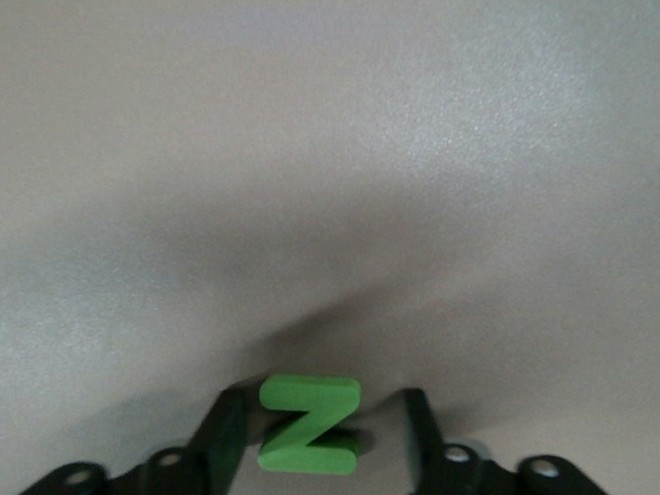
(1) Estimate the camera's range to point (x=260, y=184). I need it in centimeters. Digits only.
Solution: 14.9
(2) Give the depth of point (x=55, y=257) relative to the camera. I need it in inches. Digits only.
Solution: 6.2
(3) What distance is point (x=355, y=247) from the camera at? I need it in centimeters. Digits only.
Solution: 14.9
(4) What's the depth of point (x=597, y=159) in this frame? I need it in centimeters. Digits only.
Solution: 13.9
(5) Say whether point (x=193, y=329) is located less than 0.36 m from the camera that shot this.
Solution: yes
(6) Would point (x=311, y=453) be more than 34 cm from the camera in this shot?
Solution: no
